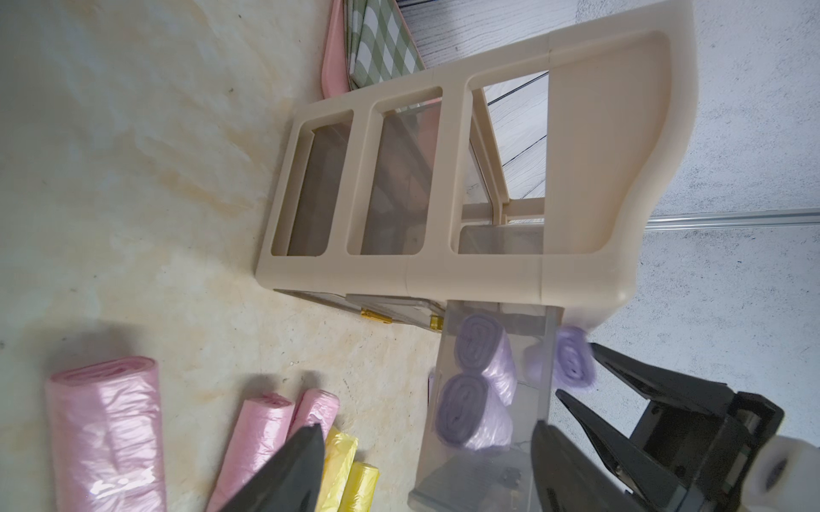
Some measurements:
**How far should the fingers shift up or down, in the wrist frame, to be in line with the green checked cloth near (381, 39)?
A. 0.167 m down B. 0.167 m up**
B. 0.167 m up

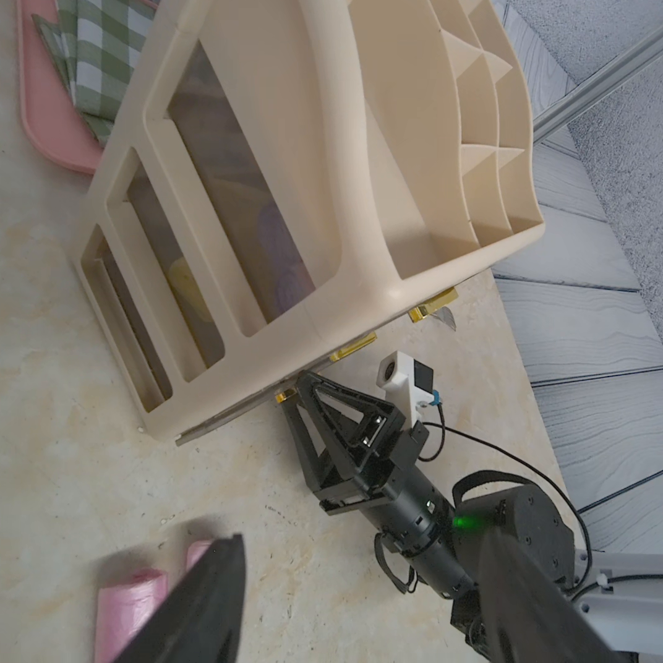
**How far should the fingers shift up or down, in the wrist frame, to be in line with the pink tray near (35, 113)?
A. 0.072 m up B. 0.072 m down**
A. 0.072 m up

